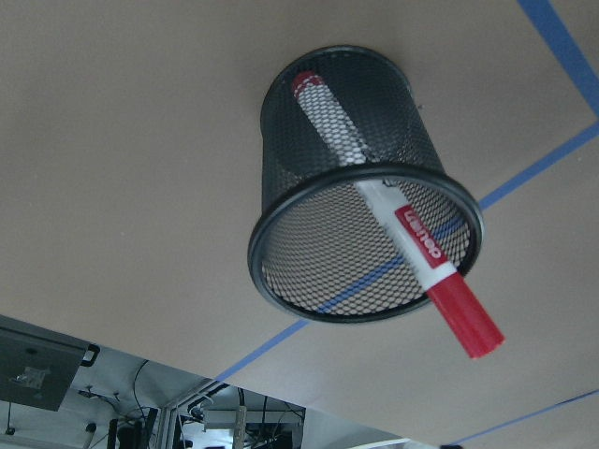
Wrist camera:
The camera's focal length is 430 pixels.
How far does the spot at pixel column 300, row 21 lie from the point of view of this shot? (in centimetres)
20.2 centimeters.
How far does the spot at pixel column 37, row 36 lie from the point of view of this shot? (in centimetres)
20.3 centimeters.
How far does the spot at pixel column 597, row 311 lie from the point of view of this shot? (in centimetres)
40.8 centimeters.
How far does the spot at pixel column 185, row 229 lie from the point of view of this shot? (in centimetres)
31.1 centimeters.
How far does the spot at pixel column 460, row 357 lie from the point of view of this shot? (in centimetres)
47.8 centimeters.
